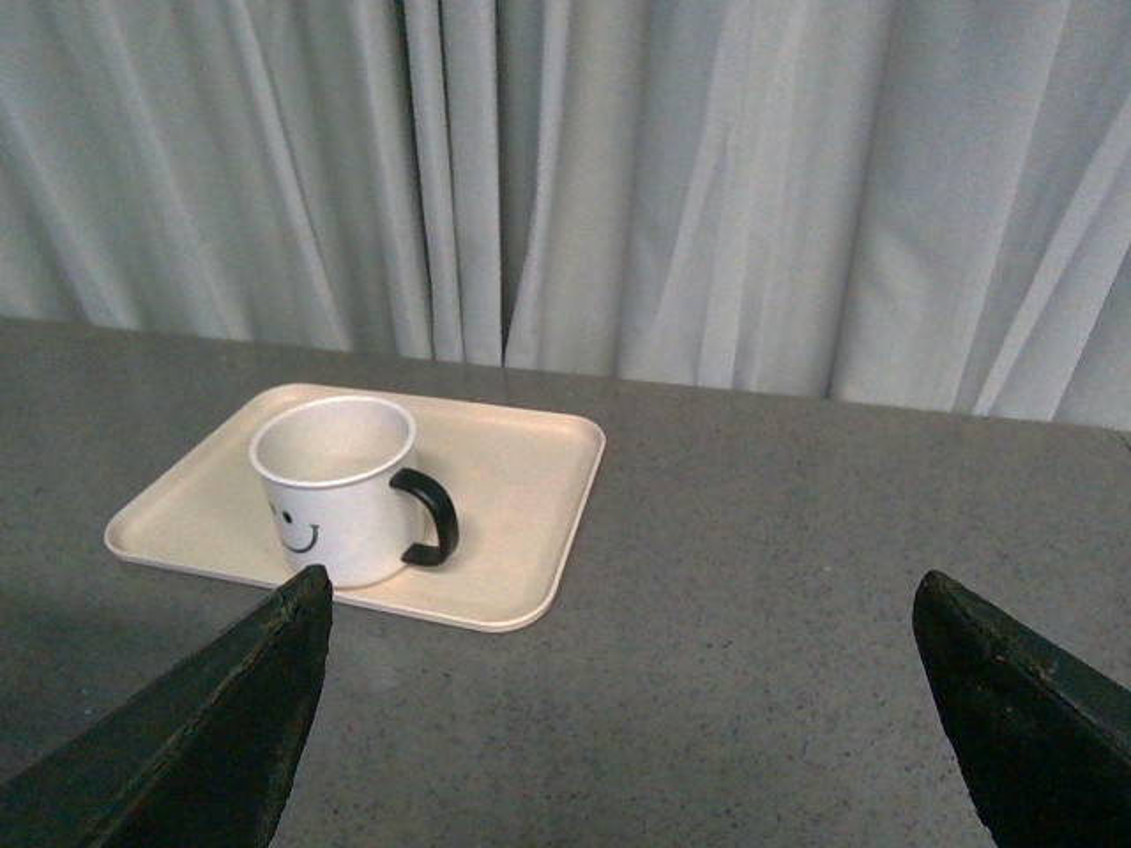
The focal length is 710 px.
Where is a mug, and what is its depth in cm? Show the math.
Position in the image: (331, 458)
Edge pixels: (323, 400), (386, 578)
Span in pixels = √((386 - 323)² + (578 - 400)²) = 189 px
Physical span ≈ 11.9 cm
Depth = focal length × physical span / span in pixels = 710 × 11.9 / 189 = 44.7 cm
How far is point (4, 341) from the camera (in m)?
0.752
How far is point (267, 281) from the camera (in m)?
0.701
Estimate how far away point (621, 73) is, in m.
0.513
